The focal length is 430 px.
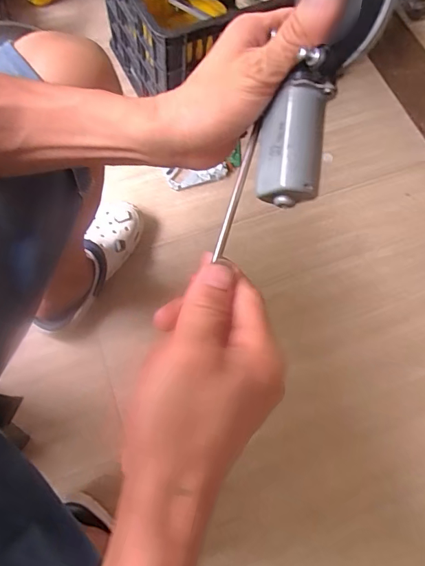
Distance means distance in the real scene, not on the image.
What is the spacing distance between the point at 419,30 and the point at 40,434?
48.88 inches

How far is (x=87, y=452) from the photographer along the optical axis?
68.9 cm

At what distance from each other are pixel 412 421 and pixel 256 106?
67.0 centimetres

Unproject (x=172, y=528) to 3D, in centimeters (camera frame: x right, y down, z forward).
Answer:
(-1.8, 10.7, 19.9)

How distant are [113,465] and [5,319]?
0.384 metres

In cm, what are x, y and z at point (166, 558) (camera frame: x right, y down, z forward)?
(-2.0, 11.9, 19.7)

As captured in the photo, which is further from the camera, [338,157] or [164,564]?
[338,157]

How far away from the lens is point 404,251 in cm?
85.4

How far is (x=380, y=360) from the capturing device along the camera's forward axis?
770 millimetres

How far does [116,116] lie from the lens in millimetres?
274

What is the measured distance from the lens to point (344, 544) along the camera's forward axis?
69.6 centimetres

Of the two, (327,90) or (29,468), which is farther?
(29,468)

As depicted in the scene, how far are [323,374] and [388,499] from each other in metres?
0.204

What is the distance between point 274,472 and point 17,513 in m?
0.440

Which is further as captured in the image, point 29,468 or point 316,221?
point 316,221

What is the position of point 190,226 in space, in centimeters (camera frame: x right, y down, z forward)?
(-4.5, -11.3, 83.4)

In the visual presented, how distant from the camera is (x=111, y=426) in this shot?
707mm

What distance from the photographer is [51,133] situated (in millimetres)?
290

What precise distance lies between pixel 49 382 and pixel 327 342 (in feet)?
1.562

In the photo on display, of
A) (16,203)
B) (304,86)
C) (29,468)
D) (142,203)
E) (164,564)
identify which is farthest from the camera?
(142,203)

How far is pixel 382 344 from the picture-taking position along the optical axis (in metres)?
0.779

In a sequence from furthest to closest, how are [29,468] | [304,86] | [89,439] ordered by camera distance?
[89,439] → [29,468] → [304,86]

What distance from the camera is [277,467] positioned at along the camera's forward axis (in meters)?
0.730
